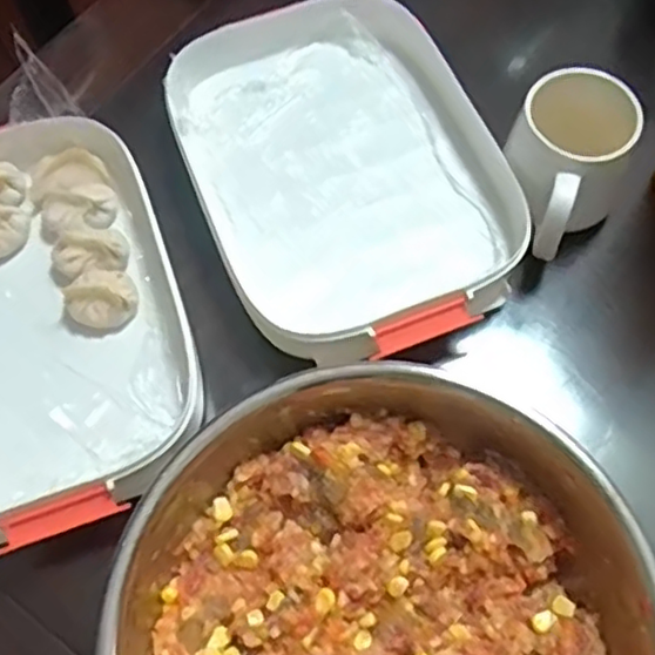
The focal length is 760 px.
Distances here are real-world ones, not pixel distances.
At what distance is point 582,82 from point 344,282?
21.5 centimetres

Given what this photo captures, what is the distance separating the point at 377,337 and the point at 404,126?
0.205 metres

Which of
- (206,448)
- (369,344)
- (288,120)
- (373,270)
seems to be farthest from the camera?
(288,120)

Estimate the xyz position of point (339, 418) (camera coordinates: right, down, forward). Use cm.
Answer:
(0.7, 5.5, 45.3)

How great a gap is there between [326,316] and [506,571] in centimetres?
20.8

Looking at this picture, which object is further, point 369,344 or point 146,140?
point 146,140

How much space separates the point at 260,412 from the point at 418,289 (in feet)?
0.594

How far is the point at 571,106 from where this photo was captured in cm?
52.6

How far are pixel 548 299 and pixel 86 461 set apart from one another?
0.351 meters

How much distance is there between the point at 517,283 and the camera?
1.860 ft

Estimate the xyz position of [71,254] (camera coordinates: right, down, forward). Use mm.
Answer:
(-184, -53, 547)

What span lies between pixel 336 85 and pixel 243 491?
359 mm

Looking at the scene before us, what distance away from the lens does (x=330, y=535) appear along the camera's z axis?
1.432ft

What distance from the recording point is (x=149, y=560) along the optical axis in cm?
40.0

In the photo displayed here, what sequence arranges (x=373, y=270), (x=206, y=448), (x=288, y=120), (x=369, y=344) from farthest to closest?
(x=288, y=120) → (x=373, y=270) → (x=369, y=344) → (x=206, y=448)

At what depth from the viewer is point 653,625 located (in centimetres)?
35.9

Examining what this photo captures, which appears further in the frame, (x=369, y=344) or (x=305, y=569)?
(x=369, y=344)

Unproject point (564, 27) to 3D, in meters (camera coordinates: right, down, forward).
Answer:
(0.260, -0.330, 0.832)

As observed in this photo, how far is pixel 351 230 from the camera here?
57.6cm

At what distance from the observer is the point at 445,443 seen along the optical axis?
0.463 meters

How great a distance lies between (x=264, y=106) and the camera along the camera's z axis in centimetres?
62.7

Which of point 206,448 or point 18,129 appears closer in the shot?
point 206,448

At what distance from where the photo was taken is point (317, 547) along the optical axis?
436 mm
